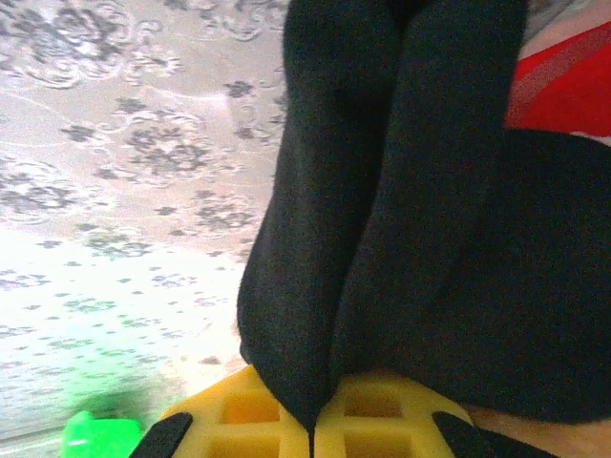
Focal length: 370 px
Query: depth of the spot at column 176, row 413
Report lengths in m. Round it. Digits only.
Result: 0.06
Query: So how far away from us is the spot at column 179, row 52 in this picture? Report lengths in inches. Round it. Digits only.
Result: 7
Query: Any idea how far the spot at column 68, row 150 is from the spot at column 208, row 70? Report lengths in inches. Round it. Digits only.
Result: 4
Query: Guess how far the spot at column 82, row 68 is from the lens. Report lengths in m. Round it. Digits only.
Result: 0.16
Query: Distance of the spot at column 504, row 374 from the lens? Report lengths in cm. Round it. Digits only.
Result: 10
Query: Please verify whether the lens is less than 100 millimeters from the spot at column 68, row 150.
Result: nope
